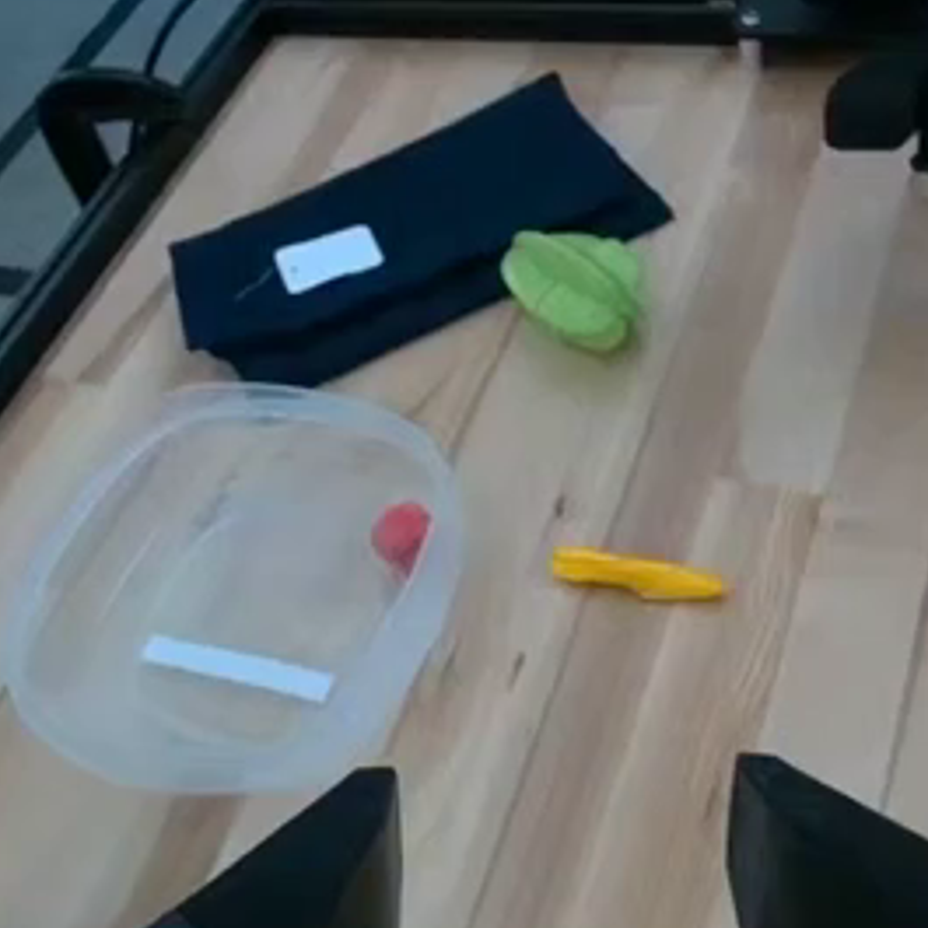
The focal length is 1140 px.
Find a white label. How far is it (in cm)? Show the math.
Position in the image: (337, 253)
Edges: (282, 273), (375, 242)
Size in the image = sqrt((375 - 282)^2 + (273 - 242)^2) = 98 px
Actual size ≈ 5.0 cm
Depth = focal length * actual size / size in the image = 1140 * 5.0 / 98 = 58.2 cm
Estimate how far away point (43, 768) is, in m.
0.46
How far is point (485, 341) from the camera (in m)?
0.54
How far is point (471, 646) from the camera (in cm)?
44.9
